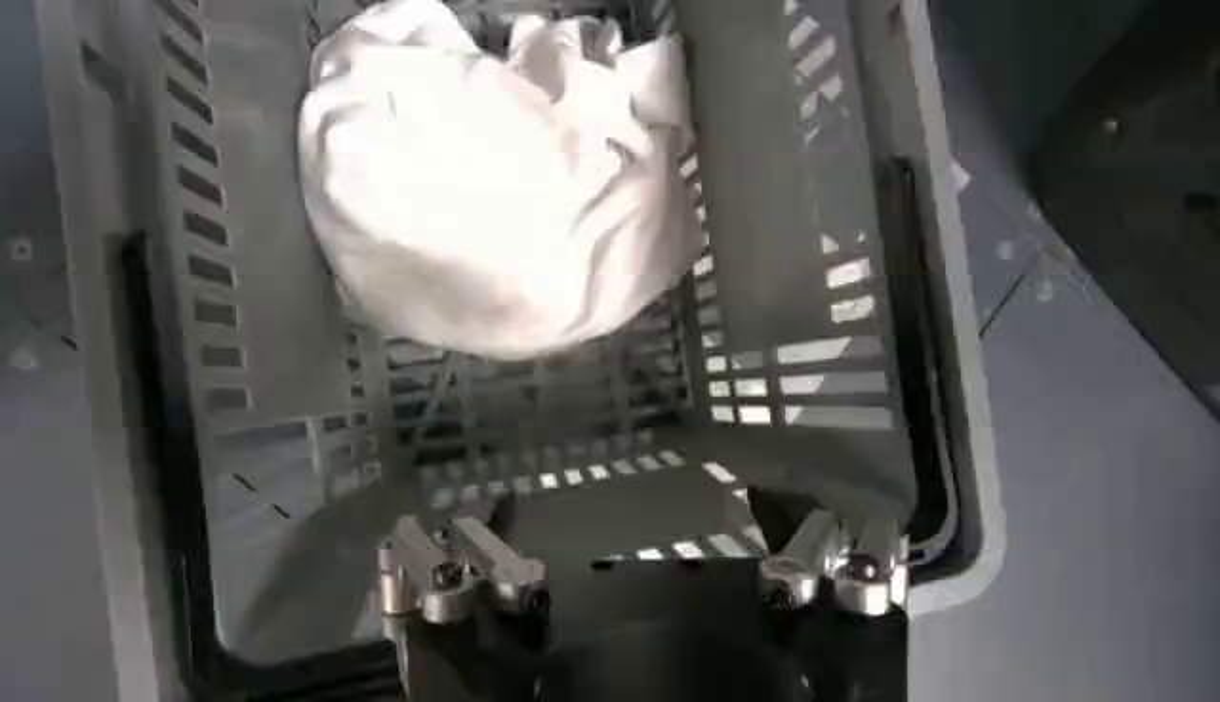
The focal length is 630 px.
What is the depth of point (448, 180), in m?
0.348
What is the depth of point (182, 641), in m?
0.191
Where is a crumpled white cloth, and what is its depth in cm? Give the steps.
Pixel: (500, 163)
Edge pixels: (300, 180), (683, 180)
Apparent span = 683 - 300 = 383 px
Real span ~ 22.4 cm
Distance = focal length * real span / apparent span = 630 * 22.4 / 383 = 36.8 cm
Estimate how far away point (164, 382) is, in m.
0.200
